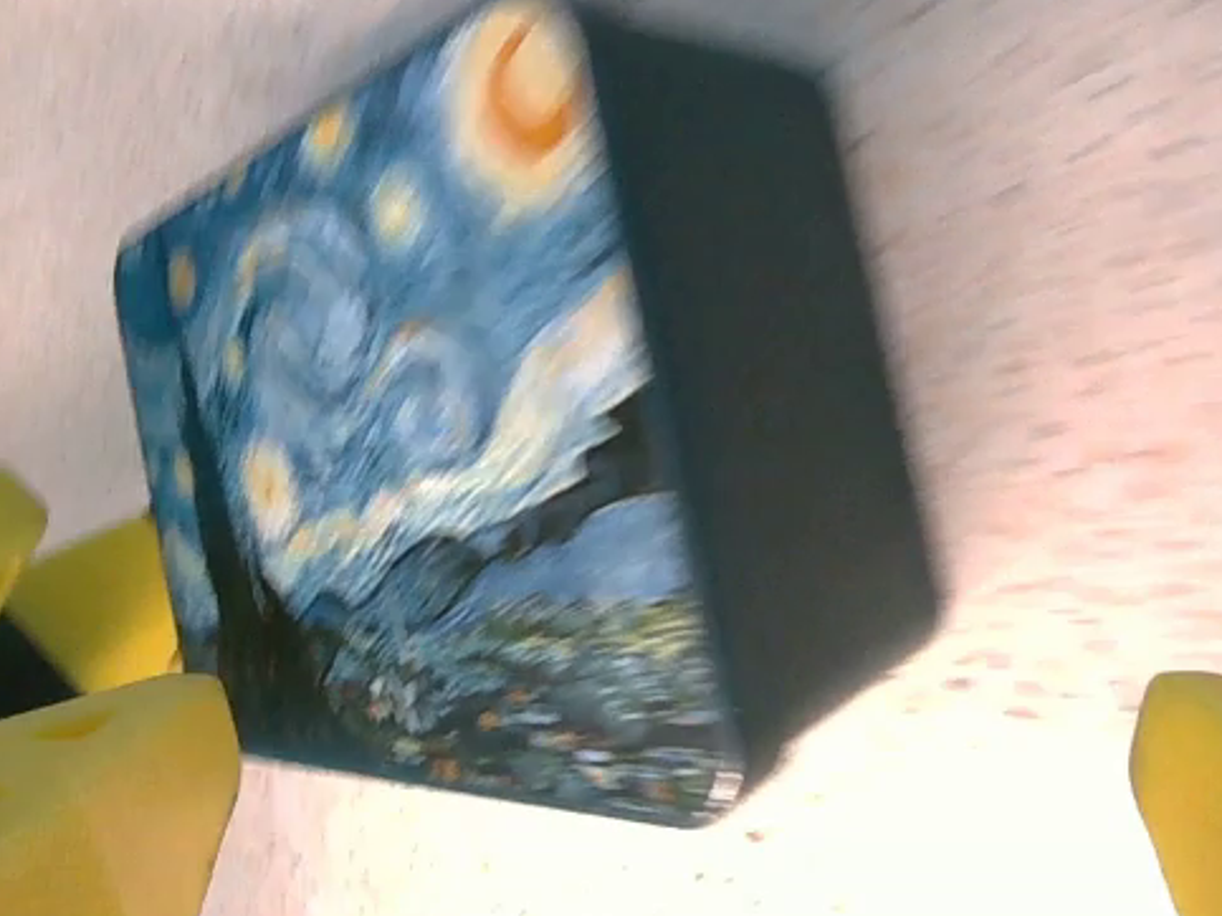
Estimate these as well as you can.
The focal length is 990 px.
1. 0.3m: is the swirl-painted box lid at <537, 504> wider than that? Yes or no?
No
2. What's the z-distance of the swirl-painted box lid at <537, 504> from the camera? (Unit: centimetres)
16cm
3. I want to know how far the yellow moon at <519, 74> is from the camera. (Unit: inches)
6in
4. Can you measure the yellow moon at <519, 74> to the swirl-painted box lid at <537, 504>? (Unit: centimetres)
7cm
